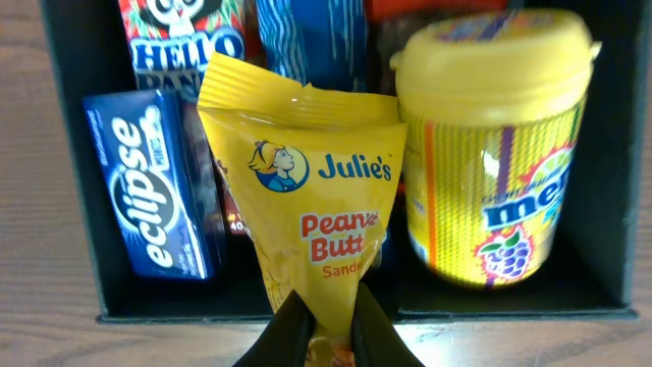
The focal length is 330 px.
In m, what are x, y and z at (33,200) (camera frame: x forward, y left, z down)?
(0.212, 0.191, 0.010)

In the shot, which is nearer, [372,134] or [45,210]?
[372,134]

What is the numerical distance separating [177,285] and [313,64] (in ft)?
0.352

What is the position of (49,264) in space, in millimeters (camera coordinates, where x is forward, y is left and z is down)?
(219, 187, 53)

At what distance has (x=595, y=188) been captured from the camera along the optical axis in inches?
4.63

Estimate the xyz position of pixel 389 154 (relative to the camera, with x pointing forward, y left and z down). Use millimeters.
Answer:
(89, -16, -8)

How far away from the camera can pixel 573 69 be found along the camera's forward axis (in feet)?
0.274

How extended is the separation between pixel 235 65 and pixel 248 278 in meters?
0.094

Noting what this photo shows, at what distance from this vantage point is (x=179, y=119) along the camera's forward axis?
119mm

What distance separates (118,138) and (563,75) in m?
0.141

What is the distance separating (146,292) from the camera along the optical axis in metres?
0.139

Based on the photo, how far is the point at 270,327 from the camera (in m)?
0.068

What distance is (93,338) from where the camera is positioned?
0.225 m

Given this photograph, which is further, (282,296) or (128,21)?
(128,21)

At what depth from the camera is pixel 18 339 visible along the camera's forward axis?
0.758 ft

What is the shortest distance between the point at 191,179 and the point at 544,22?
0.123 m

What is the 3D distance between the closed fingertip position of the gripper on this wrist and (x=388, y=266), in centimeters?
4.9

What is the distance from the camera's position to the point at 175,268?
0.439ft

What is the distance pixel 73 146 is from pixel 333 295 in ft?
0.357

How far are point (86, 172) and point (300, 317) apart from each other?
102 mm

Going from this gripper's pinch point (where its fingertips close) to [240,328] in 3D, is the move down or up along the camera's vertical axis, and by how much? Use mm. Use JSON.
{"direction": "down", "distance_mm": 59}

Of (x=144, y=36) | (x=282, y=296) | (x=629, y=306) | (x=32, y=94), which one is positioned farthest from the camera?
(x=32, y=94)

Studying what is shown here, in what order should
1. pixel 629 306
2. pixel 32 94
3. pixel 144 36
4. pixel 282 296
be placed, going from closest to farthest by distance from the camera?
pixel 282 296 < pixel 629 306 < pixel 144 36 < pixel 32 94

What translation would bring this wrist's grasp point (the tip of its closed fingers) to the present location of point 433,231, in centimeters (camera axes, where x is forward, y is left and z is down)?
(2.3, -3.9, -1.7)

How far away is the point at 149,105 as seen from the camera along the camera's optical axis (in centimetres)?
11.4

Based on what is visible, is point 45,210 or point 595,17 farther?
point 45,210

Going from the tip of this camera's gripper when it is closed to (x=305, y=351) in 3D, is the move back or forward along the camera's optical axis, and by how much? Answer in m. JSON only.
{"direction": "back", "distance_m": 0.024}
